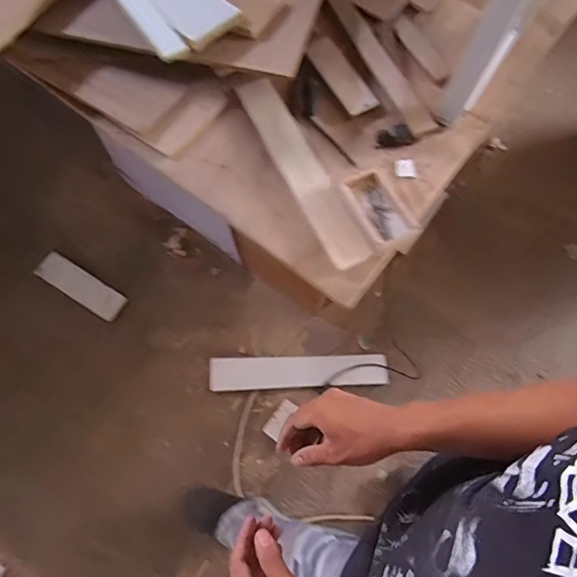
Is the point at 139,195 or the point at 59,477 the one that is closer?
the point at 59,477

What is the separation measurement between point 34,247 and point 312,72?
1.109 m

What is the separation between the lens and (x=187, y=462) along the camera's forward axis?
1260mm

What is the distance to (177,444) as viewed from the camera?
1.268m

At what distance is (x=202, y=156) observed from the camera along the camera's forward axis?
80.1 centimetres

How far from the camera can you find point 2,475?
4.137ft

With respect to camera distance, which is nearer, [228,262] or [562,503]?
[562,503]

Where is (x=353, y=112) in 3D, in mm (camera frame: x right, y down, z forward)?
(127, -346, 847)

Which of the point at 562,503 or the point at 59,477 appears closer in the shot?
the point at 562,503

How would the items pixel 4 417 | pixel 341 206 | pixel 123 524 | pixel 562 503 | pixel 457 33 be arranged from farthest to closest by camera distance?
pixel 4 417
pixel 123 524
pixel 457 33
pixel 341 206
pixel 562 503

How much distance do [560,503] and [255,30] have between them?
2.690 ft

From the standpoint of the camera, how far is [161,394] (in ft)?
4.325

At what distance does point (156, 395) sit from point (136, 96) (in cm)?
86.2

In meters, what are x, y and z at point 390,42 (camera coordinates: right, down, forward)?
(0.203, -0.492, 0.864)

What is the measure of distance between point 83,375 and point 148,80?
961mm

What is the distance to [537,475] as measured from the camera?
0.348 metres

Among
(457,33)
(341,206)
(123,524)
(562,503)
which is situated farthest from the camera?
(123,524)

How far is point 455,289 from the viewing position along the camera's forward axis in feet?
4.730

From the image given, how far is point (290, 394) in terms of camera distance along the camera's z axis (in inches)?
53.46

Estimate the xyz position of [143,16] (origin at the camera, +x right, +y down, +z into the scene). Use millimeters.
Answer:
(-244, -457, 726)

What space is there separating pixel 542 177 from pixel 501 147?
0.795 ft

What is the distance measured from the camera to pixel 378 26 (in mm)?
876

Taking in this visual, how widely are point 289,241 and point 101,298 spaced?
36.74 inches
